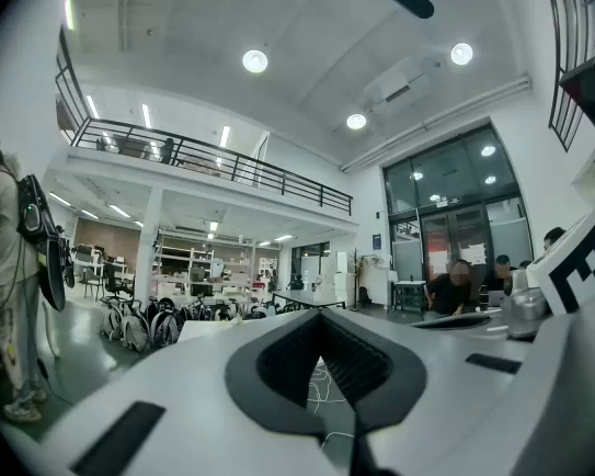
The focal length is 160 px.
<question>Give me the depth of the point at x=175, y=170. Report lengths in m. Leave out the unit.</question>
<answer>2.67</answer>
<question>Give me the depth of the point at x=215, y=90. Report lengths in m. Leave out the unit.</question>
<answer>3.08</answer>
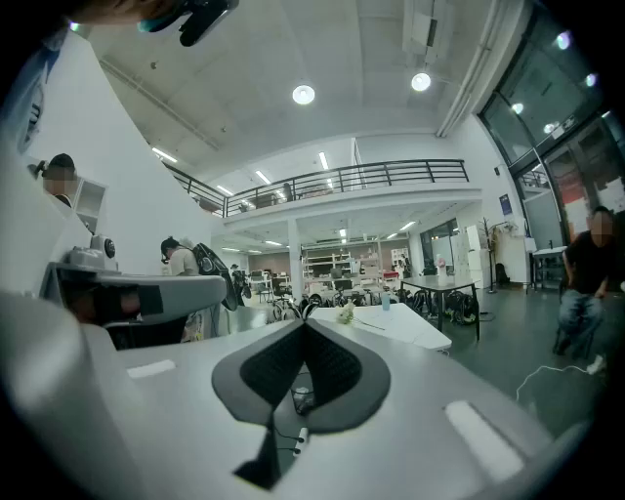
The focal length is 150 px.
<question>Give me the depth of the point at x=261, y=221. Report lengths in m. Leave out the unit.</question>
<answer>3.98</answer>
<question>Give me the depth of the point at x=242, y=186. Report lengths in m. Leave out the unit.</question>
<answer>7.11</answer>
